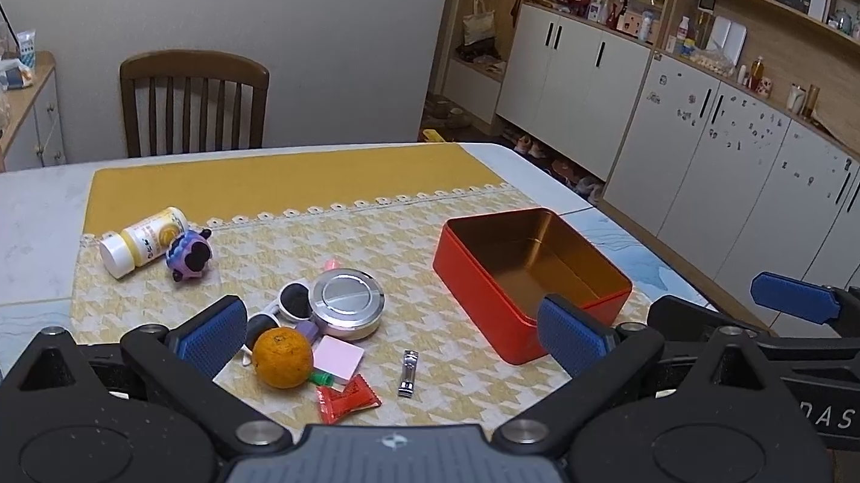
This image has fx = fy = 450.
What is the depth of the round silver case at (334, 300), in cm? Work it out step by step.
Real span ≈ 7.3 cm
Endpoints: (309, 294), (381, 312)
Apparent span = sqrt((381 - 309)^2 + (312 - 294)^2) = 74 px
Distance = focal length * real span / apparent span = 450 * 7.3 / 74 = 44.4 cm
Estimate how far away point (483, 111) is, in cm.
318.4
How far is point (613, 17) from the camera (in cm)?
242.8
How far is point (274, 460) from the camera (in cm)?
5.3
